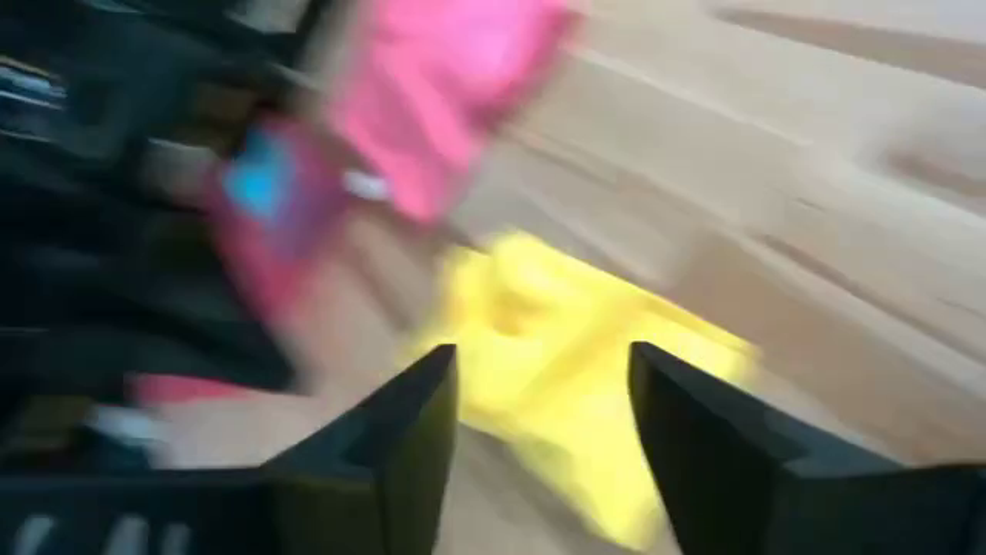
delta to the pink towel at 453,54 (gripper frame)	2 inches left, 3 inches up and 12 inches forward
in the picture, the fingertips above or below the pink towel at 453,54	below
